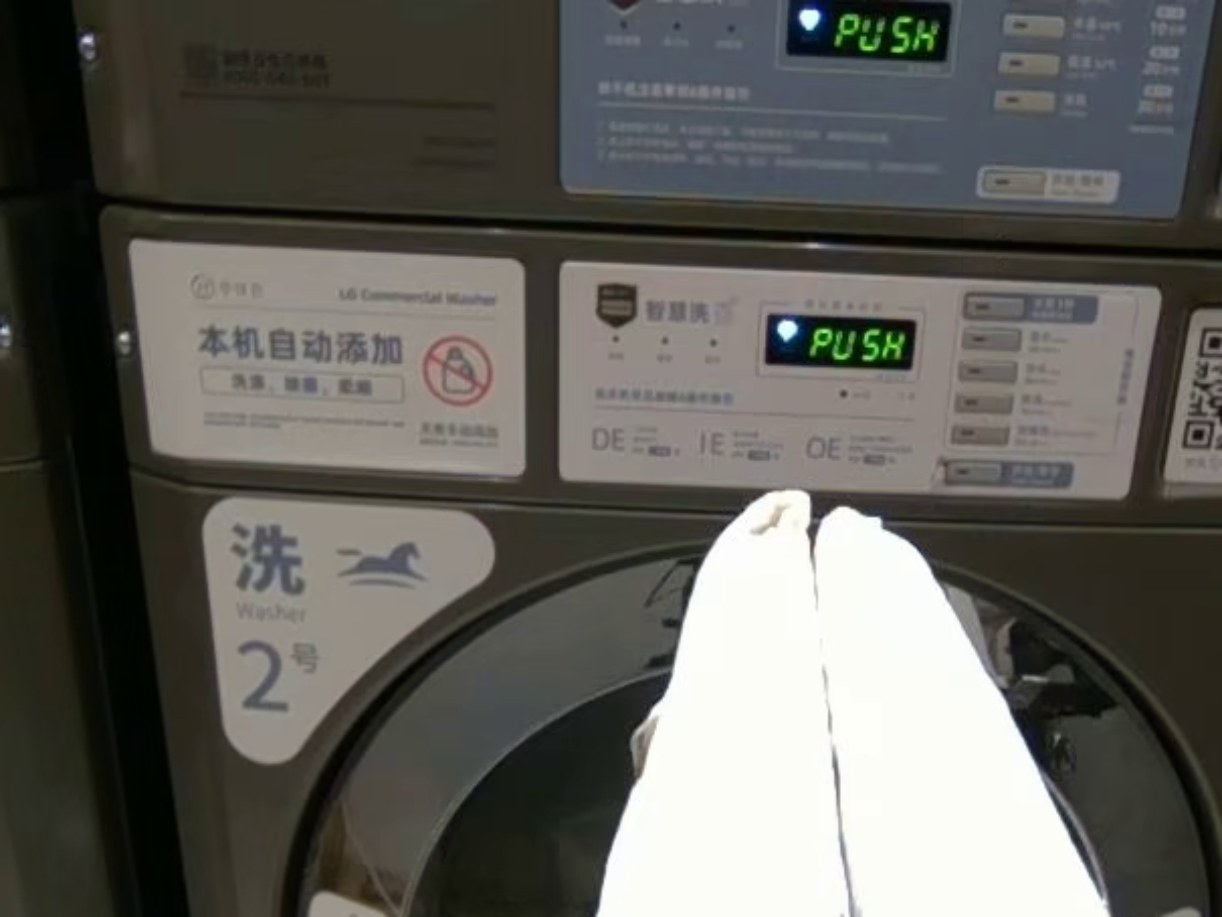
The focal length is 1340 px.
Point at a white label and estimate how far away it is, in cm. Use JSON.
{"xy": [334, 356], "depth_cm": 63.2}
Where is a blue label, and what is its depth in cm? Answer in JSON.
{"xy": [792, 73], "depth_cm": 57.6}
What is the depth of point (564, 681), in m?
0.706
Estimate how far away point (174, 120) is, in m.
0.593
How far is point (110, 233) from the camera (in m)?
0.625
